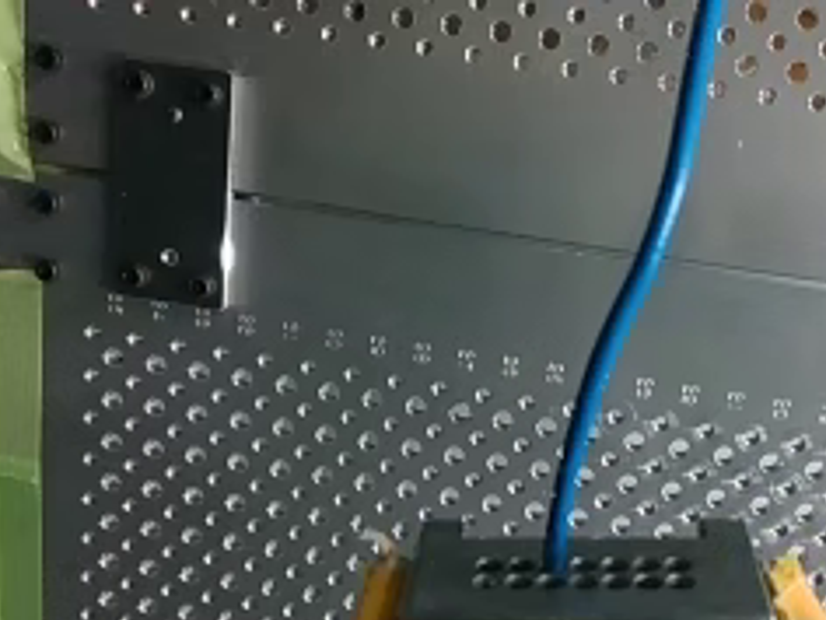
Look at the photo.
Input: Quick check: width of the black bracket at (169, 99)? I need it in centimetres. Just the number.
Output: 5.3
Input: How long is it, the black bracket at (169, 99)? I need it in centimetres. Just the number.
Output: 9.7
